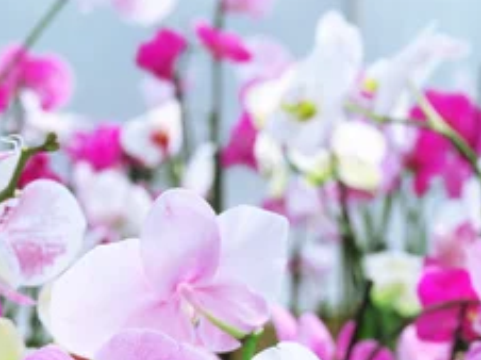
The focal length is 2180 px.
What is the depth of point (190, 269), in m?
0.830
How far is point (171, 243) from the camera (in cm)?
82.1
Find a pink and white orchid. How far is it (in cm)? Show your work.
Location: (175, 277)
Edges: (47, 314), (286, 246)
Span in pixels = sqrt((286 - 47)**2 + (314 - 246)**2) = 248 px
Physical span ~ 9.4 cm
Depth = focal length * physical span / span in pixels = 2180 * 9.4 / 248 = 82.6 cm
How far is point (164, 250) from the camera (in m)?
0.821
